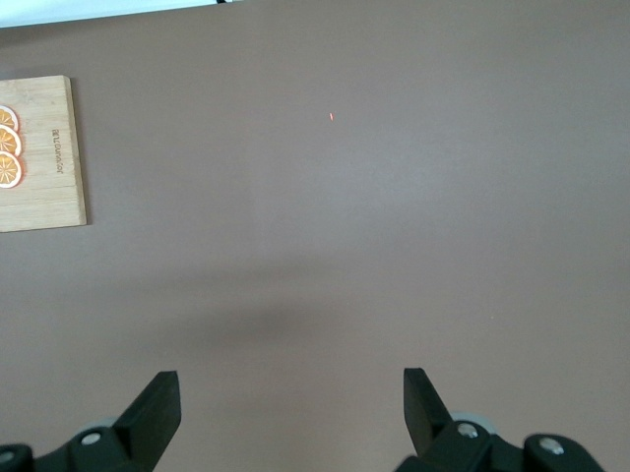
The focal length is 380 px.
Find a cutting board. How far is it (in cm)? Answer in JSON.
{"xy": [40, 167], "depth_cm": 60.0}
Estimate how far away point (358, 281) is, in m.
0.61
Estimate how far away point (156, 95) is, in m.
0.61
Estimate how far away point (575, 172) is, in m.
0.59
